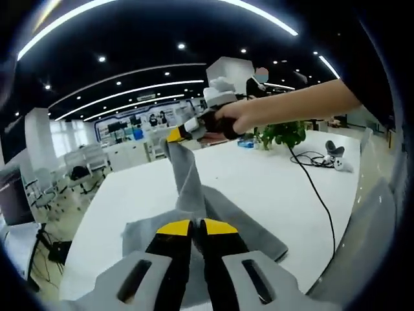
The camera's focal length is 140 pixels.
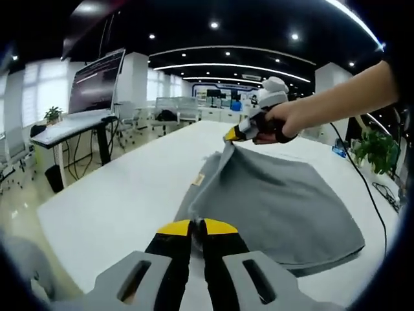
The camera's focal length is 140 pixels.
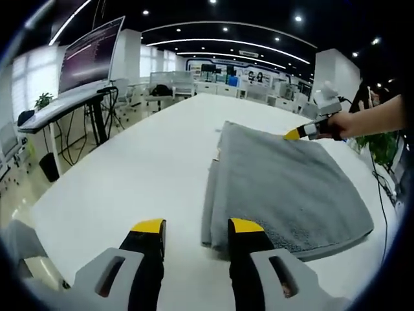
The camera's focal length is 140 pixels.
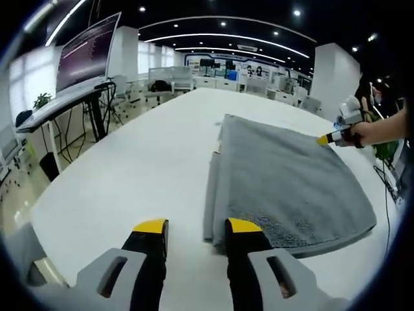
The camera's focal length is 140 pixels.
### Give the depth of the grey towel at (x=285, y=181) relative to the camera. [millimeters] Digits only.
182

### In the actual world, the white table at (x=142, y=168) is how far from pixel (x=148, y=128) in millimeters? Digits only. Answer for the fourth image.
148

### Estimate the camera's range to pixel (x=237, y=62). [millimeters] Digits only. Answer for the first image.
3105

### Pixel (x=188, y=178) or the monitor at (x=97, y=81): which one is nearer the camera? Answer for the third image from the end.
pixel (x=188, y=178)

